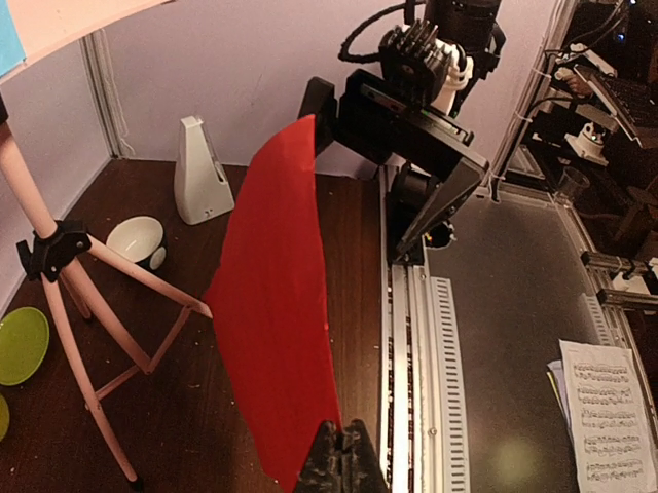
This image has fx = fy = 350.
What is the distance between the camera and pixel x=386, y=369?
Its depth is about 48.9 centimetres.
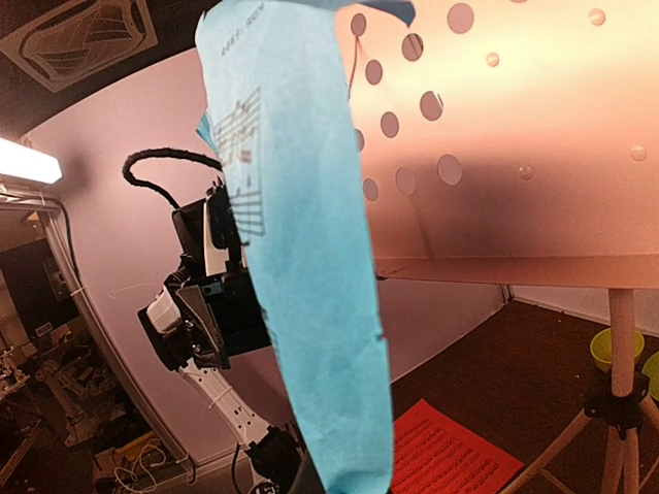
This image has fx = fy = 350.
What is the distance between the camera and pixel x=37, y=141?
Its depth is about 58.2 centimetres.
